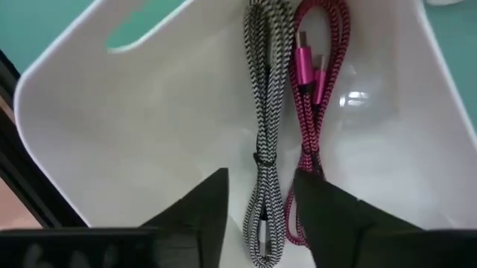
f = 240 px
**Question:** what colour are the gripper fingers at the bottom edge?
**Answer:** The gripper fingers are black.

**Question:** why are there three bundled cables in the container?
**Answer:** There are only two bundled cables in the container, not three.

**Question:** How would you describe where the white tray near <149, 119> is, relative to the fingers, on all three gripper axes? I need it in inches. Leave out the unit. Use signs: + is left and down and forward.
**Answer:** (2.7, -0.5, 2.0)

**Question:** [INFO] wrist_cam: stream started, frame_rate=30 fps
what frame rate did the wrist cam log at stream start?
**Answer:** 30 fps

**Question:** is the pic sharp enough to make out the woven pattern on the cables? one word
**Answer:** Yes

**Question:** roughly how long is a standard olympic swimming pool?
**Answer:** 50 metres

